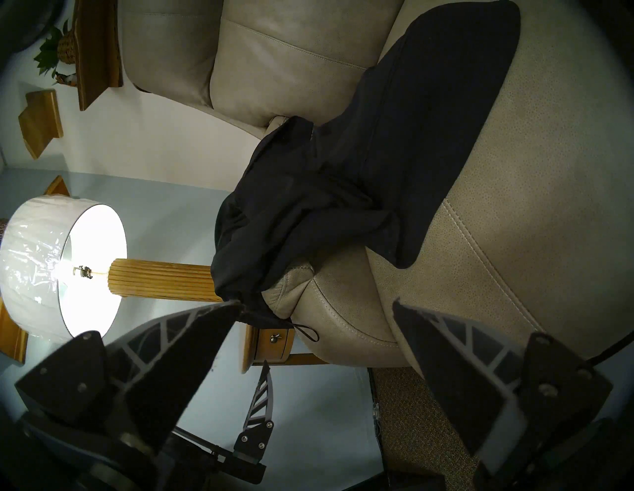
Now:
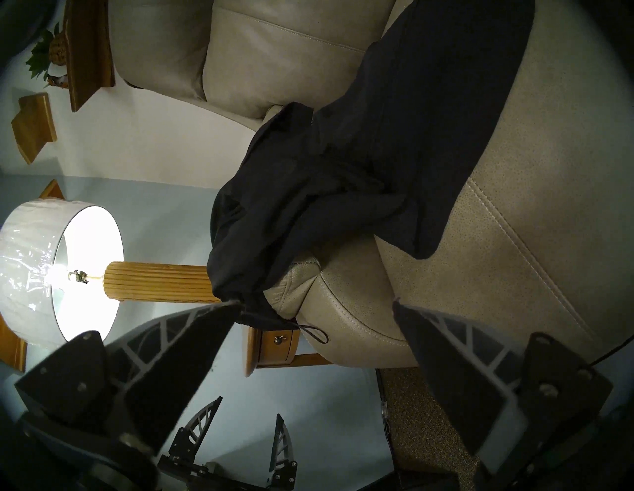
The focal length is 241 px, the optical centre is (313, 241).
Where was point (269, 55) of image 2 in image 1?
[273, 70]
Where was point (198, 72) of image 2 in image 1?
[205, 80]
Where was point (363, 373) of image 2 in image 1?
[356, 373]
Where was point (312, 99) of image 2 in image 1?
[313, 113]
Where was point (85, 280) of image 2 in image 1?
[90, 276]
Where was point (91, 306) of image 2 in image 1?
[94, 301]
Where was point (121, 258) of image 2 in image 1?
[125, 256]
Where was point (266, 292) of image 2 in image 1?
[264, 293]
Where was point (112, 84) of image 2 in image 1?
[120, 85]
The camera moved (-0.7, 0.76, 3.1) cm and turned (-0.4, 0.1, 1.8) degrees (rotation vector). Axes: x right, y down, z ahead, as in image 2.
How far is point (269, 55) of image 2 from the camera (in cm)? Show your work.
Match in image 1: (273, 70)
Lens distortion: too large to triangulate
Estimated depth ≈ 43.1 cm
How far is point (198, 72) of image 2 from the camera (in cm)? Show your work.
Match in image 1: (205, 80)
Lens distortion: too large to triangulate
Estimated depth ≈ 51.6 cm
